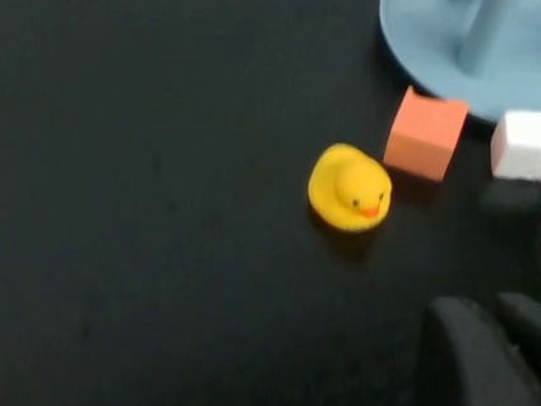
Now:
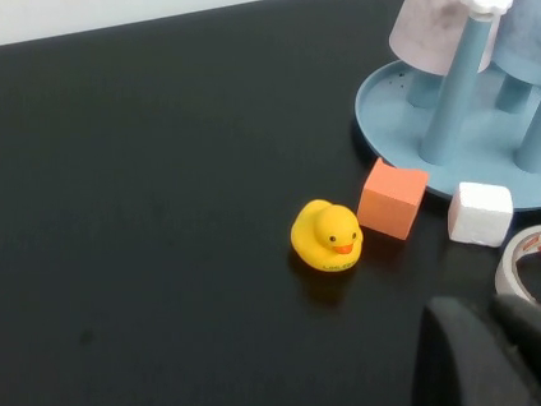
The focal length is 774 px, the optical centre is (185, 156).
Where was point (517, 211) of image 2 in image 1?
out of view
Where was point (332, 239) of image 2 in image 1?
[356, 202]
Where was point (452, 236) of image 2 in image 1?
[496, 173]
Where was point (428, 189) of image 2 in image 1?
[467, 118]
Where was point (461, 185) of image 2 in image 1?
[507, 116]
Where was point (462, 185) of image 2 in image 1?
[508, 116]
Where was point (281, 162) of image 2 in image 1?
[294, 92]
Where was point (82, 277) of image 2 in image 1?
[75, 266]
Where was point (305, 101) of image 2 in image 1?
[320, 4]
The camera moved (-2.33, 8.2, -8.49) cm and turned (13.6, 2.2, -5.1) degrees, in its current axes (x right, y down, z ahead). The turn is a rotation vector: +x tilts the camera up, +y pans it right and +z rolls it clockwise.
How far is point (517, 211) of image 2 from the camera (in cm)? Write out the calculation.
In image 1: out of view, so can't triangulate
Estimated depth ≈ 57.9 cm
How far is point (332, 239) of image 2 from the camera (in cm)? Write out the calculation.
In image 1: (356, 202)
Lens distortion: small
Without the rotation = (356, 202) rotated by (-13.6, -2.2, 5.1) degrees = (319, 406)
Disparity in y = 406 - 239 = 167 px
Pixels from centre = 406 - 156 = 250 px
Depth = (focal length * move down - pixels from centre * move ahead) / disparity = (774 * 8.2 - 250 * (-8.49)) / 167 = (6346.8 - (-2122.5)) / 167 = 8469.3 / 167 = 50.7 cm
